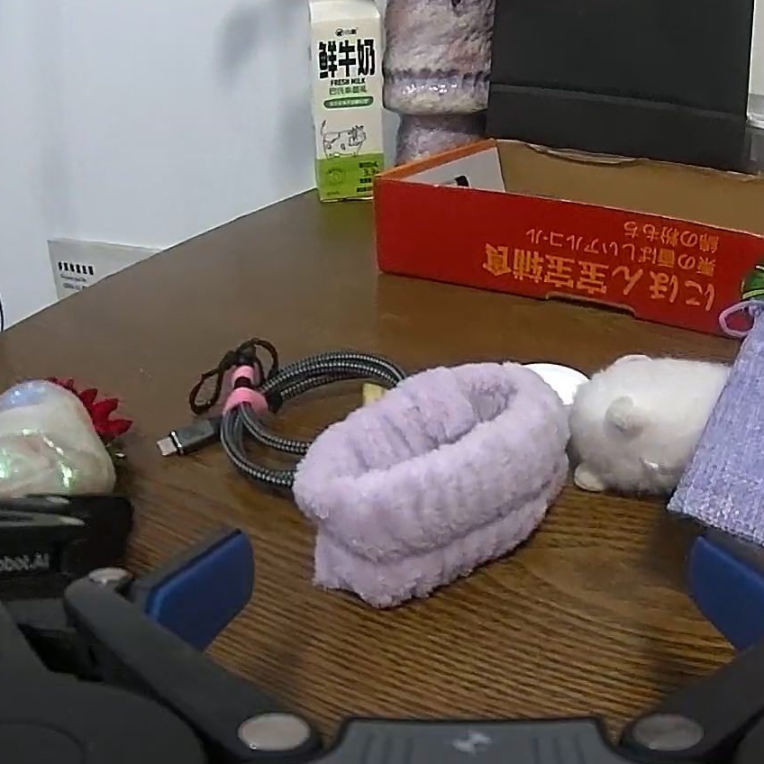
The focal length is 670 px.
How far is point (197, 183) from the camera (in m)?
0.945
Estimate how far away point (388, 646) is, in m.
0.194
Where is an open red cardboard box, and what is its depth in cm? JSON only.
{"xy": [608, 260], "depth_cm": 40.6}
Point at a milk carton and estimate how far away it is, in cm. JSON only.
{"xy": [344, 94], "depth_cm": 63.0}
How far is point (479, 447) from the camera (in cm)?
20.2
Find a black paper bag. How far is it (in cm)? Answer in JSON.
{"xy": [622, 40], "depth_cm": 55.2}
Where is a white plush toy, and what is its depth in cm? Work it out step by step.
Position in the image: (644, 418)
Endpoints: (641, 494), (653, 357)
Size in the image = sqrt((653 - 641)**2 + (494 - 357)**2) = 138 px
Physical size ~ 5.3 cm
Depth = focal length * physical size / size in the image = 670 * 5.3 / 138 = 25.7 cm
